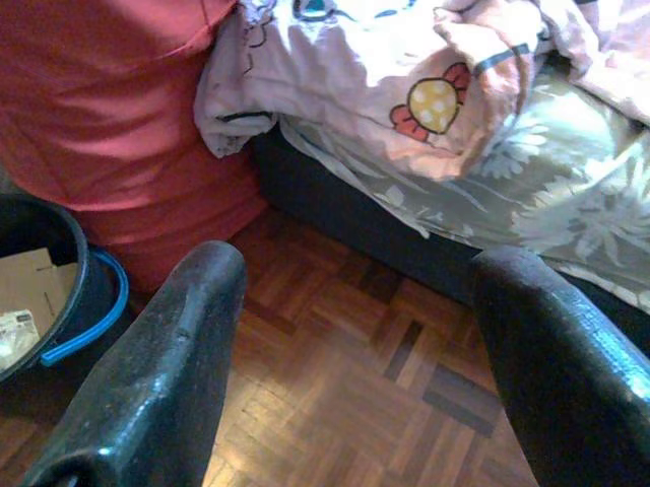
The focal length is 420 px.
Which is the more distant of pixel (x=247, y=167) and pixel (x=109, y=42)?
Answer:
pixel (x=247, y=167)
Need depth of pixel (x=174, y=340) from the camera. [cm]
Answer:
about 6.4 centimetres
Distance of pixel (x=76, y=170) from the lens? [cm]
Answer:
about 55.9 centimetres
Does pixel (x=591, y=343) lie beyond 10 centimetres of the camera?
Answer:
no
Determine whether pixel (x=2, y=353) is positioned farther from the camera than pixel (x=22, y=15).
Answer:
yes
